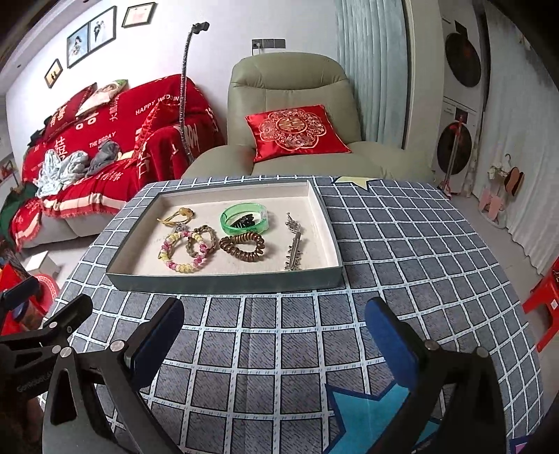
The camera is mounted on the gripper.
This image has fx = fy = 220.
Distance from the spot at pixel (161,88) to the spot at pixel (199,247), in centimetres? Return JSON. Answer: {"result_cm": 151.4}
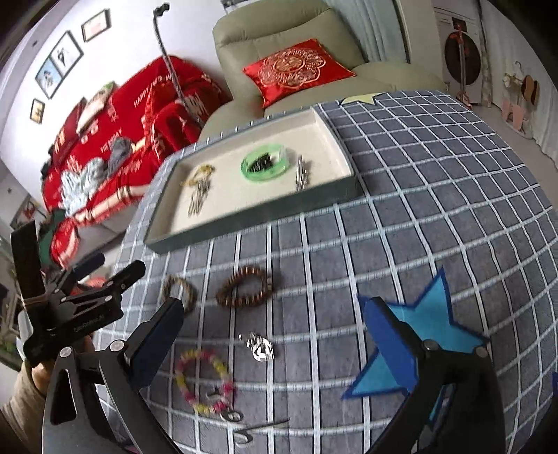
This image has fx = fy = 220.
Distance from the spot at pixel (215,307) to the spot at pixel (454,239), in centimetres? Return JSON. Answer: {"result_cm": 25.5}
